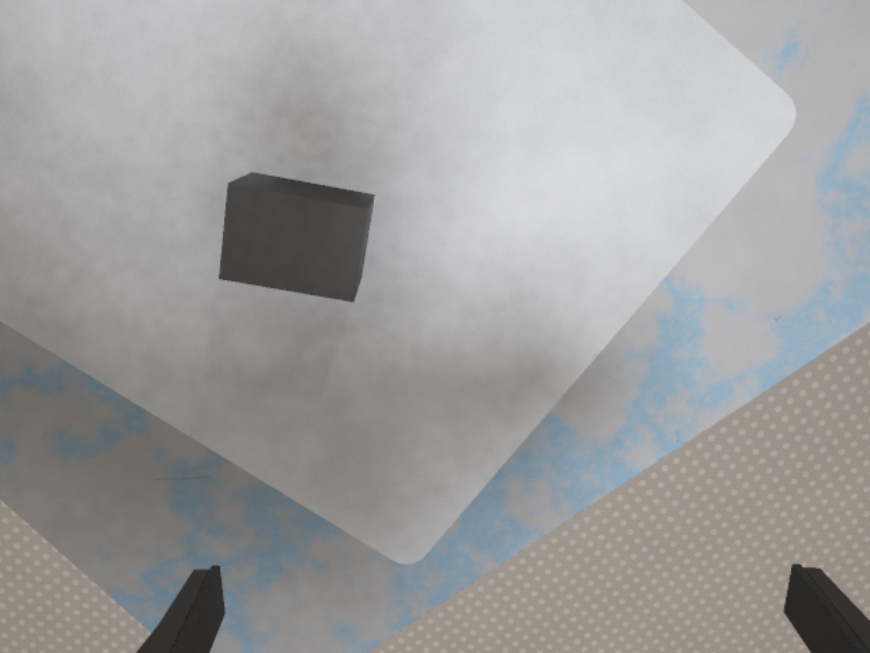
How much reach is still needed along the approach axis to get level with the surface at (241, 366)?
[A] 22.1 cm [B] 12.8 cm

A

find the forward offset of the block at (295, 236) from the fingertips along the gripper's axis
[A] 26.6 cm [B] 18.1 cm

B

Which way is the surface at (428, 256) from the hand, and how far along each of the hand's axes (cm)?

1.3 cm to the left / 0.0 cm up / 22.2 cm forward.

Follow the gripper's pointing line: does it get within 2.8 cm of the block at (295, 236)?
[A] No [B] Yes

A

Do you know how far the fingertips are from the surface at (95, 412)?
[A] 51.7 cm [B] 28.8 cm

B

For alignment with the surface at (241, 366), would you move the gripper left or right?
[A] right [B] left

B

